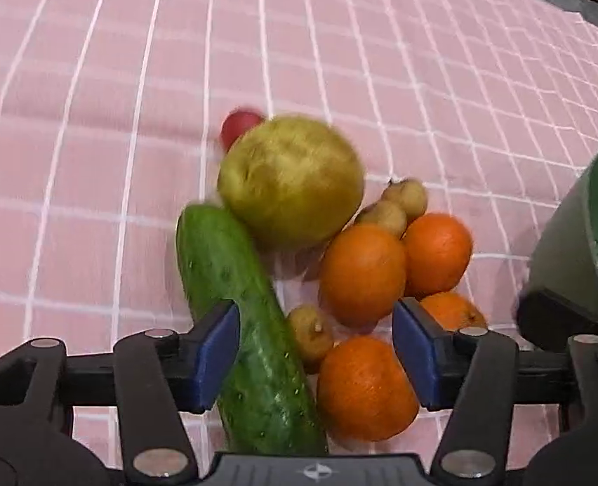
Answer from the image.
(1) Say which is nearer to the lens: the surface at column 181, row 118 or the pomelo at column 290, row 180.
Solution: the pomelo at column 290, row 180
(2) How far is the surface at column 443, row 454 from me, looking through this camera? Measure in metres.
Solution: 0.064 m
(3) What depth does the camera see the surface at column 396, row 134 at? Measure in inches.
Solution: 13.1 in
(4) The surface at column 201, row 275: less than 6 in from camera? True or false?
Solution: false
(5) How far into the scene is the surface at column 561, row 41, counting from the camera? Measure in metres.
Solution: 0.526 m
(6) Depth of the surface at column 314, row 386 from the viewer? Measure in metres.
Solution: 0.228 m
